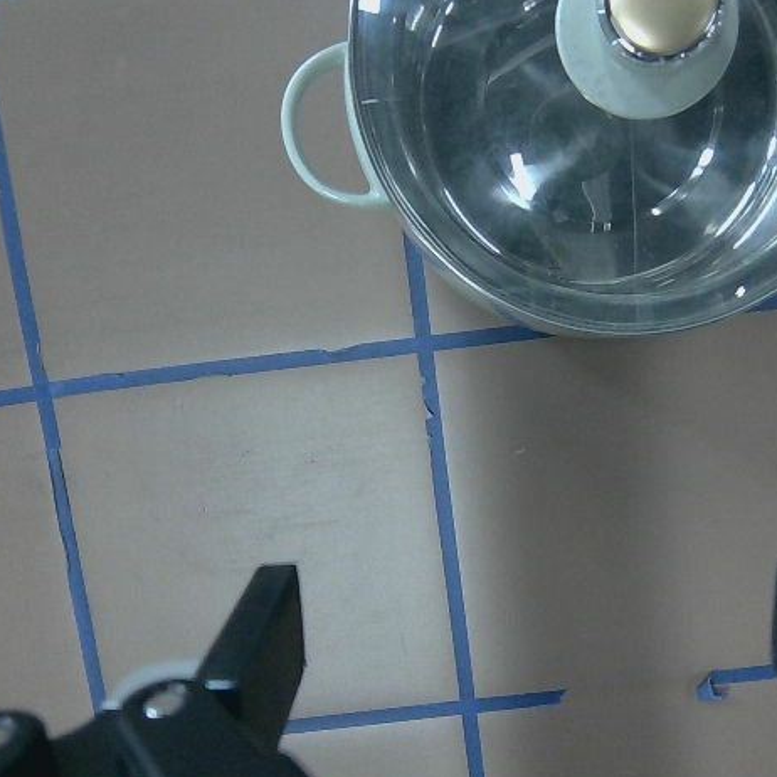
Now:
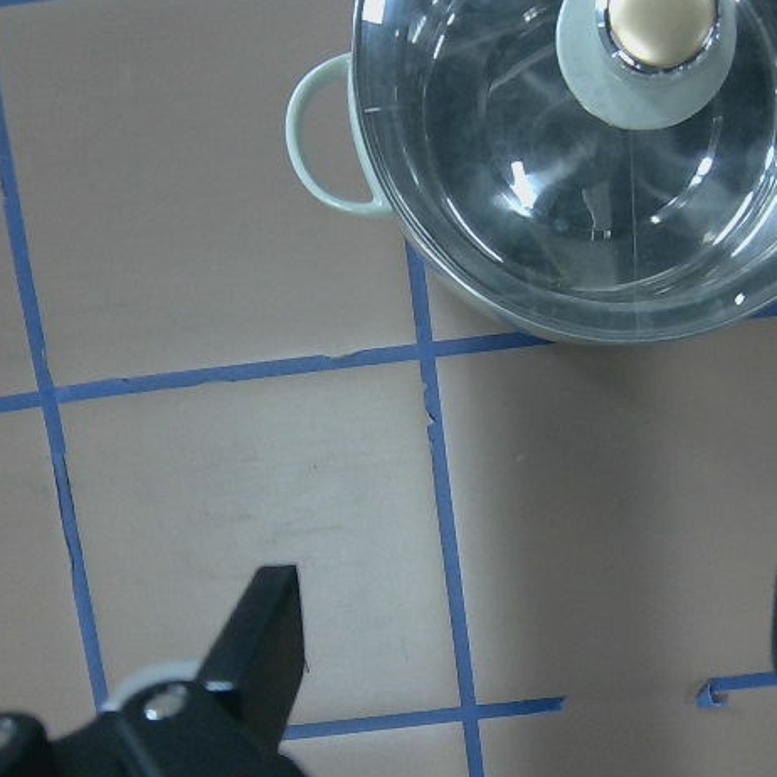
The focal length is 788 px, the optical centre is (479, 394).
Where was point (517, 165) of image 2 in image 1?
[516, 157]
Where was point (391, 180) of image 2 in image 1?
[388, 171]
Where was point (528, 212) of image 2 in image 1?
[528, 204]
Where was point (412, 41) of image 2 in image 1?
[410, 28]
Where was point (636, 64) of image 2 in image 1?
[637, 52]
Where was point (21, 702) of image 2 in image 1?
[20, 700]
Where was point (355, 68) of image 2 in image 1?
[352, 56]
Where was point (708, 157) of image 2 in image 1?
[710, 148]
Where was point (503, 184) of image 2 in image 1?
[502, 175]
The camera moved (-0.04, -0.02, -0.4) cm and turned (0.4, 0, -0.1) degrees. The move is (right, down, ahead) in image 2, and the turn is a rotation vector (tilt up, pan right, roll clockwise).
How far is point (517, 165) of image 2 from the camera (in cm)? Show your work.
Same point in image 1: (516, 157)
Lens distortion: small
Without the rotation = (516, 157) rotated by (-0.4, 0, 0.1) degrees = (516, 163)
Shift in y = 163 - 165 = -2 px, too small to triangulate
Estimated depth ~ 41.6 cm
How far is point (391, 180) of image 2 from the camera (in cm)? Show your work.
Same point in image 1: (388, 171)
Lens distortion: small
Without the rotation = (388, 171) rotated by (-0.4, 0, 0.1) degrees = (389, 177)
Shift in y = 177 - 180 = -3 px, too small to triangulate
Estimated depth ~ 34.0 cm
